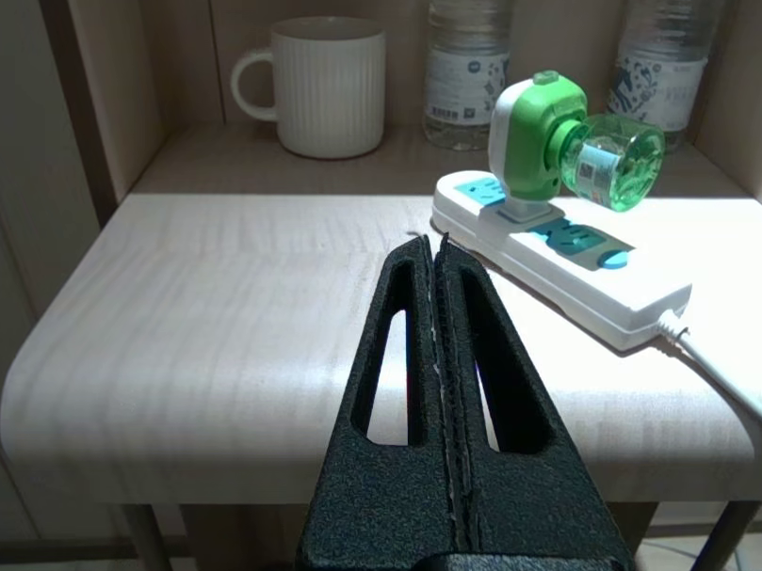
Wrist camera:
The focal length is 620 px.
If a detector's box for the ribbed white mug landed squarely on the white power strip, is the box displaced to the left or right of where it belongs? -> right
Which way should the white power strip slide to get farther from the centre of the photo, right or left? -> right
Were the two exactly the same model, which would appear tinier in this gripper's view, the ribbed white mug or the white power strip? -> the ribbed white mug
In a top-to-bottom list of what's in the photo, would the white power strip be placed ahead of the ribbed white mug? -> no
